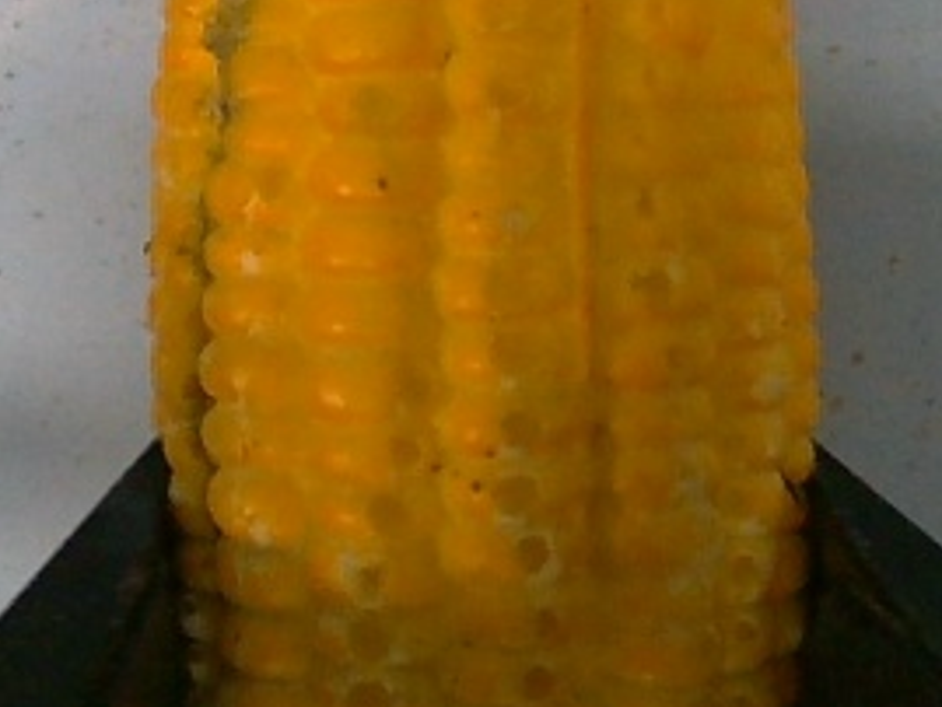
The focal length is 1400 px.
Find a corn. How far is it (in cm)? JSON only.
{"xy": [485, 285], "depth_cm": 7.8}
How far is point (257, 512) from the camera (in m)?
0.082
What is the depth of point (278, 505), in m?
0.081
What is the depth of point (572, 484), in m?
0.079
